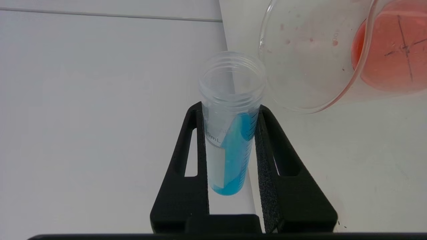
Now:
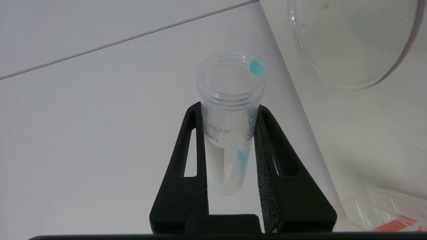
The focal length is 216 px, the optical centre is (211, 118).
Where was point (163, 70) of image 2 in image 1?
[111, 59]
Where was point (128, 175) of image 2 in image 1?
[38, 168]
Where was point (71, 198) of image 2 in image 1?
out of view
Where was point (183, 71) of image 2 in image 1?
[133, 66]
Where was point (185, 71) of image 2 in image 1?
[136, 67]
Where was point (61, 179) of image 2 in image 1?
out of view
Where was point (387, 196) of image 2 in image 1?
hidden
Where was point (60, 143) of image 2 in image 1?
out of view
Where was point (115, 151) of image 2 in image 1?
[26, 137]
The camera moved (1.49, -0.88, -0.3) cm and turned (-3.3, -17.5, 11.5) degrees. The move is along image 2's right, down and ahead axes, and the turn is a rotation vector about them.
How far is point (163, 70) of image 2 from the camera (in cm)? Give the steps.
In image 1: (111, 59)
Lens distortion: small
With the camera's turn undone = (111, 59) rotated by (3.3, 17.5, -11.5) degrees = (172, 65)
Shift in x = 172 - 163 = 9 px, too small to triangulate
Depth: about 38.4 cm
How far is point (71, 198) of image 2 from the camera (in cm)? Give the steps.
In image 1: out of view, so can't triangulate
Depth: about 37.6 cm
